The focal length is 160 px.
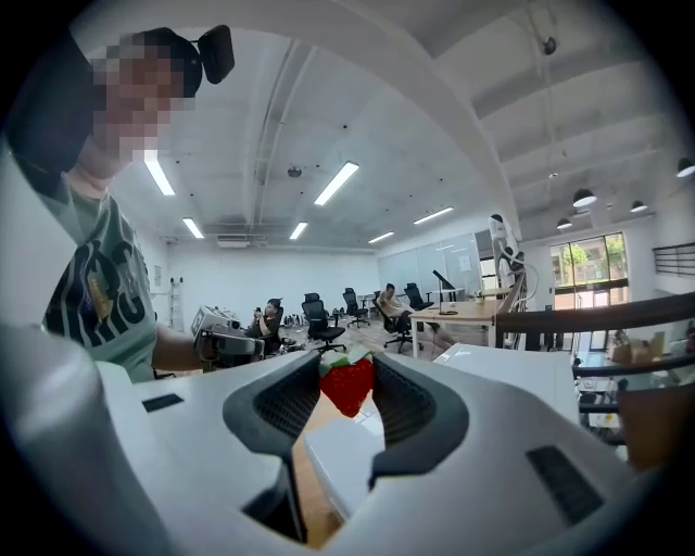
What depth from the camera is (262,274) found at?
5.150 meters

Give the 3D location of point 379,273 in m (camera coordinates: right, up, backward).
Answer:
(1.357, 0.085, -7.196)

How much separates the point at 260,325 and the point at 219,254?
4060 millimetres

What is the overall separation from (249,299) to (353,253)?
4.315 m

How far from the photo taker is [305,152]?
8.188 feet

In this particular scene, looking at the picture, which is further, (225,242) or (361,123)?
(225,242)

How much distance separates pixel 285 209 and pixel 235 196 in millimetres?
1470

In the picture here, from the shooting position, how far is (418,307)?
4272 mm

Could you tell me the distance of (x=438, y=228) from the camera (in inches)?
199.47

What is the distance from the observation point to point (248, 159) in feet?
6.790

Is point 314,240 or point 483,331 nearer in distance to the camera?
point 483,331

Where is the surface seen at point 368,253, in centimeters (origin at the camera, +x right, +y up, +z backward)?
(86.9, 94.7, -715.0)

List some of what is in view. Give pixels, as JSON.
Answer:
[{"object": "strawberry", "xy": [345, 383]}]

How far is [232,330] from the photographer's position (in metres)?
0.299

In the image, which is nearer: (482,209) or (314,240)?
(482,209)

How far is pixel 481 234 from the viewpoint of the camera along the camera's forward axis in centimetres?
398.3

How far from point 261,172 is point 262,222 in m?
2.474

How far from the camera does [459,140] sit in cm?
84.9
